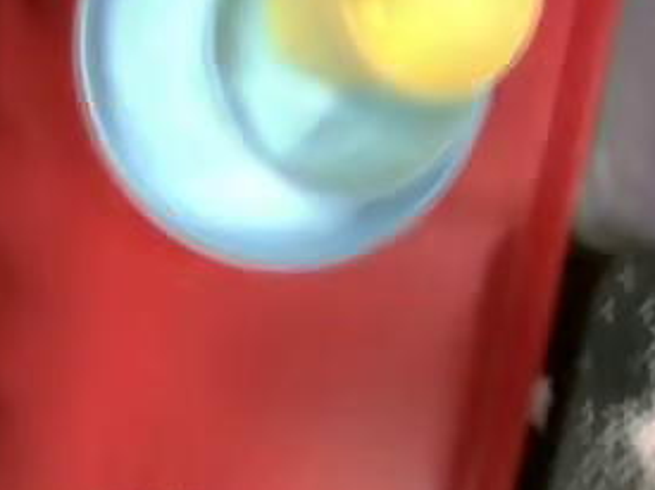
The surface at <575, 289> sits 41 centimetres from the camera.
The surface at <634, 27> sits 42 centimetres from the camera.
The surface at <298, 346> sits 37 centimetres from the camera.
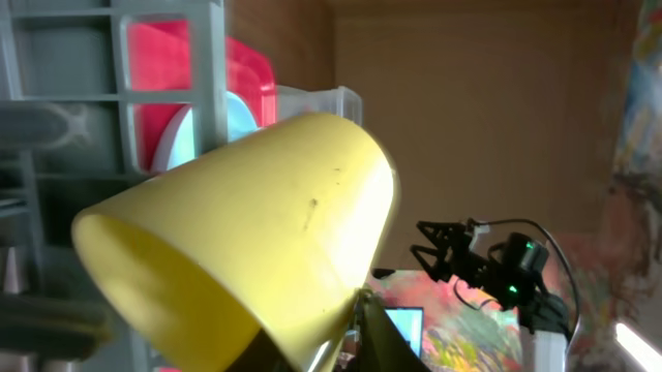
The surface at <585, 336> sits 237 centimetres from the camera.
The surface at <473, 351> sits 258 centimetres from the camera.
The surface at <627, 225> sits 221 centimetres from the camera.
